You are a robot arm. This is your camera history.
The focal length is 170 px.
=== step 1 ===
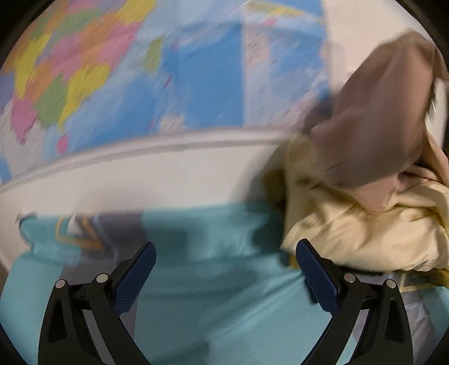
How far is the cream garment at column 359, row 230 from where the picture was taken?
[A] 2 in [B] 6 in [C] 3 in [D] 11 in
B
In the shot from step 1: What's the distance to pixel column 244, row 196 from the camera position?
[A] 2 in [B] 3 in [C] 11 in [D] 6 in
C
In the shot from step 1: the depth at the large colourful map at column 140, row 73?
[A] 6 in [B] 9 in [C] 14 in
A
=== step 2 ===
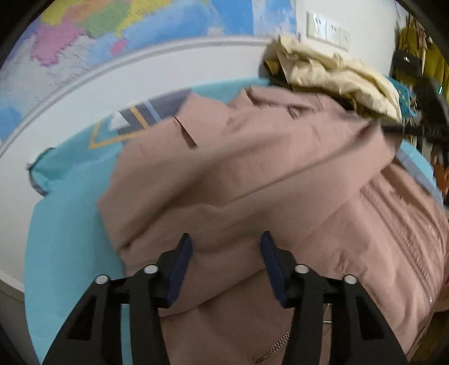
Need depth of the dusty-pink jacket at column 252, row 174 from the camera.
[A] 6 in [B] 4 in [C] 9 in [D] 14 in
A
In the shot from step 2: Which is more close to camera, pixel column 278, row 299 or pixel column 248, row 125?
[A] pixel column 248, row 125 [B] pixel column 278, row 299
B
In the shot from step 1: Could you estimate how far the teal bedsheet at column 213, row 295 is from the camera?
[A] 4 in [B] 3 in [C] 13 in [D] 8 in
D
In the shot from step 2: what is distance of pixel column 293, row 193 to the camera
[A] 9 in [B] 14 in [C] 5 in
C
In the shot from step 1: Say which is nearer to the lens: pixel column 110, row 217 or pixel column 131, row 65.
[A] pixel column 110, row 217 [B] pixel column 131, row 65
B
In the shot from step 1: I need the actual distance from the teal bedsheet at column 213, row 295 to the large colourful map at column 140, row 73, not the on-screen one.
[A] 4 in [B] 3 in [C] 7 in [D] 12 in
D
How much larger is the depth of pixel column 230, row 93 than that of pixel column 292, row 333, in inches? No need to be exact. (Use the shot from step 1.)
2 in.
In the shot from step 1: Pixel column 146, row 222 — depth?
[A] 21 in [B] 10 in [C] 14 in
B
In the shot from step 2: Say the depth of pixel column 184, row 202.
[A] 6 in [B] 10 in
A
